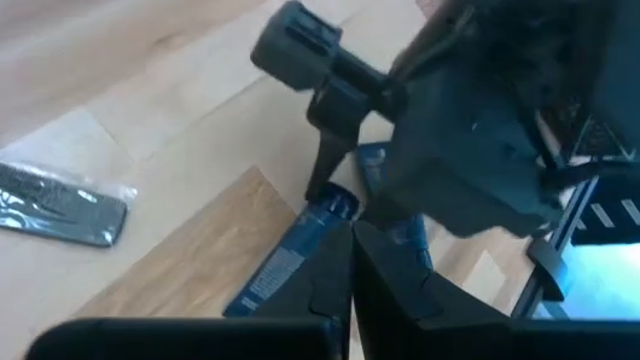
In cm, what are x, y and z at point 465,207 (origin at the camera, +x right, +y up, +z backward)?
(5.6, -1.0, -15.0)

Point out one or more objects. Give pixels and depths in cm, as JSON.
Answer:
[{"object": "silvery packet", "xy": [29, 195], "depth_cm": 19.6}]

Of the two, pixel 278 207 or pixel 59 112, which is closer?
pixel 59 112

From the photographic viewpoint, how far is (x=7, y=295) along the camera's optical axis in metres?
0.186

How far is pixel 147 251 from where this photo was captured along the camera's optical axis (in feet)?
0.709

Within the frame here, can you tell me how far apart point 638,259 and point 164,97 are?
243.5 cm

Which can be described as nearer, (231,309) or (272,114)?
(231,309)

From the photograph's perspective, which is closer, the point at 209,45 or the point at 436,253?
the point at 209,45

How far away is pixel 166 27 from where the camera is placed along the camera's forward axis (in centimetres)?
24.7

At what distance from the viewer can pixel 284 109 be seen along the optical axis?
27.3 cm

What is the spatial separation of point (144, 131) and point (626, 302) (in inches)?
89.73

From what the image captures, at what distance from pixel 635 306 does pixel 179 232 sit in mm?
2323

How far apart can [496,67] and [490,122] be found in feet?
0.080

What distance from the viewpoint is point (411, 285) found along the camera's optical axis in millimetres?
68

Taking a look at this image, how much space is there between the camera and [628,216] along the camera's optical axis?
571 millimetres

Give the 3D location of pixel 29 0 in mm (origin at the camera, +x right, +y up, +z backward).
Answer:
(-163, 101, -215)

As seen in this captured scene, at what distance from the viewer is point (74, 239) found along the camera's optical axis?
0.659ft

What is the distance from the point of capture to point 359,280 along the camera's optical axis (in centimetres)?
8.9
